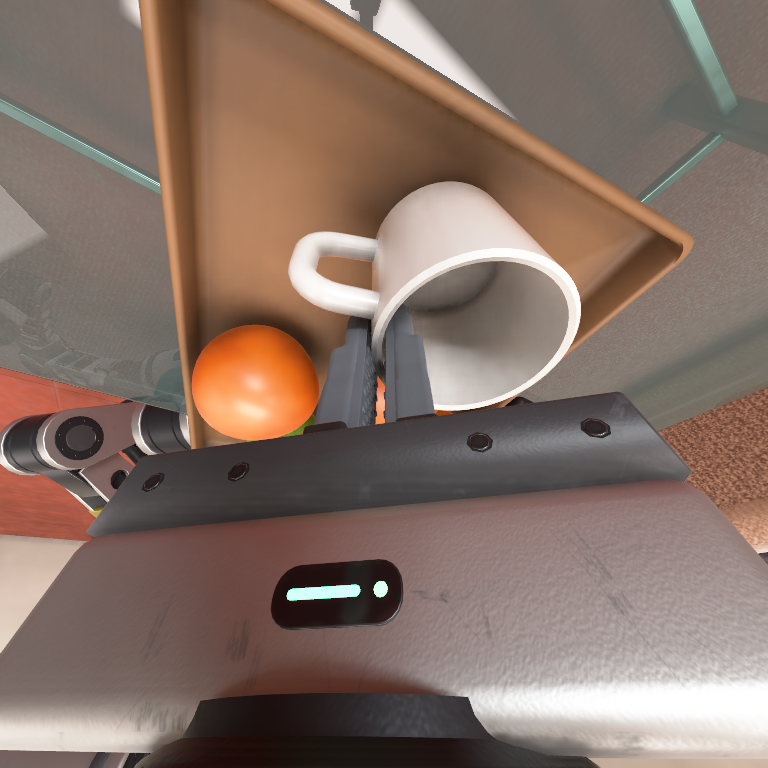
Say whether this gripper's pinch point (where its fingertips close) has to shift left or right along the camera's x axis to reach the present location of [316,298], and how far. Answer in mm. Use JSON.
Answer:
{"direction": "left", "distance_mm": 24}

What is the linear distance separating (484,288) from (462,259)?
0.332ft

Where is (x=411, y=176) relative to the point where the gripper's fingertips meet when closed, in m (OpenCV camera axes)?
(0.016, -0.087, 0.021)

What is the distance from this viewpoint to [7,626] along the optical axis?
78.95 inches

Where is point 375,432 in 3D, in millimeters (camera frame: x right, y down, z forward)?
(-2, 10, 67)

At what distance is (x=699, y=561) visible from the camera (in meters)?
0.038

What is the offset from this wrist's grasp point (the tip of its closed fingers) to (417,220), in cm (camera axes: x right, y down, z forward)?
(1.5, -3.9, -2.4)

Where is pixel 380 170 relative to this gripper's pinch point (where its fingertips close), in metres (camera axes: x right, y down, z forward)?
(-0.001, -0.088, 0.018)

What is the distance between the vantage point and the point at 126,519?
63mm

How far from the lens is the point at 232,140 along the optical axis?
0.513ft

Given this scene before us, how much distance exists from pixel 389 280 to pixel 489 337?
7.8 cm

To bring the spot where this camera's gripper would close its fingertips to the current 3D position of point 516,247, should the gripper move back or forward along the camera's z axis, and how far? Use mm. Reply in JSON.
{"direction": "back", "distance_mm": 55}

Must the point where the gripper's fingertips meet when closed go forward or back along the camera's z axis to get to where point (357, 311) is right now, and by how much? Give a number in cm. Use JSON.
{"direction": "back", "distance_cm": 3.1}

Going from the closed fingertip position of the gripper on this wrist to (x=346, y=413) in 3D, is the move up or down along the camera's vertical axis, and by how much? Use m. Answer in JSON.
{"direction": "down", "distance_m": 0.036}

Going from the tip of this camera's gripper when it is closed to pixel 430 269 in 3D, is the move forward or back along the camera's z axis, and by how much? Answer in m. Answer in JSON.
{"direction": "back", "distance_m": 0.052}

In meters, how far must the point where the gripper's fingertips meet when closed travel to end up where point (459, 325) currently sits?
0.059

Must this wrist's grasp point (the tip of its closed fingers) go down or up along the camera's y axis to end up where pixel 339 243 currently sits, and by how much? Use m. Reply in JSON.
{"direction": "up", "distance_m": 0.038}

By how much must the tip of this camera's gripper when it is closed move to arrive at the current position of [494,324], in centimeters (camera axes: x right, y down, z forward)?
(6.1, -0.5, 1.9)

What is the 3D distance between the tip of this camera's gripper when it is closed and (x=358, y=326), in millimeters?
21

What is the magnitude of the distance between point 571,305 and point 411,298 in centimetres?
9.9
